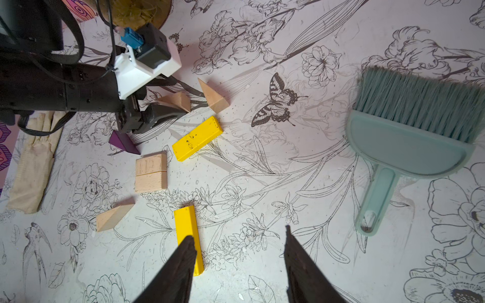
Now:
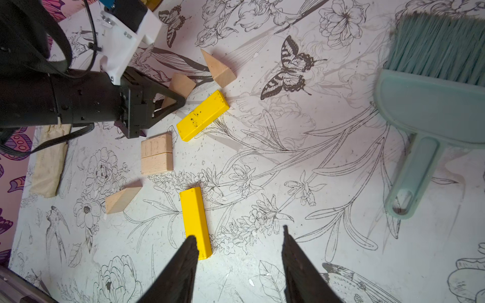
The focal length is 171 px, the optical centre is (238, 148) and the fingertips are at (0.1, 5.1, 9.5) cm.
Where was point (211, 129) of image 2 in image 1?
[205, 151]
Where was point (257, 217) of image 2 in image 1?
[247, 235]
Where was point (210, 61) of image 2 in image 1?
[206, 90]
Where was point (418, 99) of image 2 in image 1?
[379, 136]
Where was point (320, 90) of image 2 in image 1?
[302, 122]
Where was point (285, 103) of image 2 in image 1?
[273, 131]
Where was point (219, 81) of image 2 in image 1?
[214, 108]
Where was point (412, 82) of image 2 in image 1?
[374, 122]
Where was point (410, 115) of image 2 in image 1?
[373, 148]
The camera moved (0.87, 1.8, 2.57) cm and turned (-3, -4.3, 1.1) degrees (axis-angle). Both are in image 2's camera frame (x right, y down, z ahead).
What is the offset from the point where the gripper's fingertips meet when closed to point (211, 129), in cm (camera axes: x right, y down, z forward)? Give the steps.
Same point in image 1: (205, 151)
Lens distortion: small, but non-square pixels can throw off triangulation
Estimated depth ≈ 27.3 cm
Right of the camera ≈ -4.3 cm
Down from the camera ≈ -2.8 cm
Offset = (right, down, depth) - fingertips = (-4.3, -2.8, 27.3) - (0.1, 5.1, 9.5) = (-4.4, -7.9, 17.8) cm
Between the fingers? no
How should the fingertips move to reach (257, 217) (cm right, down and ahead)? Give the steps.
Same point in image 1: (247, 235)
Lens distortion: small
With the camera's turn undone = (247, 235) rotated by (3, 4.3, -1.1) degrees = (261, 224)
Shift in y = 224 - 217 = 7 px, too small to triangulate
Estimated depth ≈ 22.6 cm
Right of the camera ≈ 2.5 cm
Down from the camera ≈ 8.6 cm
Offset = (right, down, depth) - fingertips = (2.5, 8.6, 22.6) - (0.1, 5.1, 9.5) = (2.4, 3.5, 13.1) cm
Between the fingers? no
